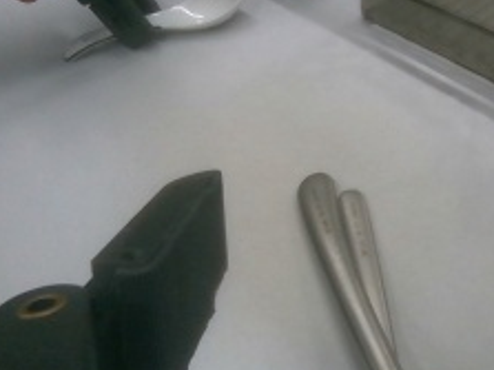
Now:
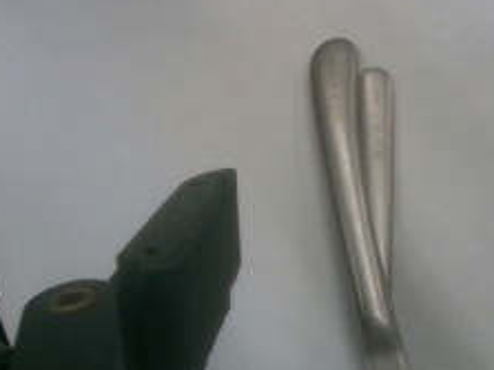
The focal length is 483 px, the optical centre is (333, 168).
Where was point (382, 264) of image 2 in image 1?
[385, 337]
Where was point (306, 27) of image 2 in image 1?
[290, 170]
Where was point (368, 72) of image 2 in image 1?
[344, 193]
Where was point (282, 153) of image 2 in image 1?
[285, 267]
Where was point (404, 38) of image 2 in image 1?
[367, 165]
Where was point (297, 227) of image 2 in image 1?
[308, 323]
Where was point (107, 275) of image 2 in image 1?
out of view
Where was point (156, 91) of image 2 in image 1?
hidden
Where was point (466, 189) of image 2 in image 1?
[441, 267]
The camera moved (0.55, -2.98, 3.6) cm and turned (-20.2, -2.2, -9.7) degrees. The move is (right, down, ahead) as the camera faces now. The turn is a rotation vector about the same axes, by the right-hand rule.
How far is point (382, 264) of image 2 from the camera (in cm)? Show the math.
In image 1: (385, 337)
Lens distortion: small
Without the rotation = (385, 337) rotated by (20.2, 2.2, 9.7) degrees = (387, 169)
Shift in y = 169 − 264 = -95 px
Pixels from centre = 169 − 168 = 1 px
Depth = (focal length × move down − pixels from centre × move ahead) / shift = (483 × (-2.98) − 1 × 3.6) / (-95) = (-1439.34 − 3.6) / (-95) = -1442.94 / (-95) = 15.2 cm
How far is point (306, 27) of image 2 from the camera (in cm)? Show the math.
In image 1: (290, 170)
Lens distortion: small
Without the rotation = (290, 170) rotated by (20.2, 2.2, 9.7) degrees = (322, -13)
Shift in y = -13 − 27 = -40 px
Pixels from centre = -13 − 168 = -181 px
Depth = (focal length × move down − pixels from centre × move ahead) / shift = (483 × (-2.98) − (-181) × 3.6) / (-40) = (-1439.34 − (-651.6)) / (-40) = -787.74 / (-40) = 19.7 cm
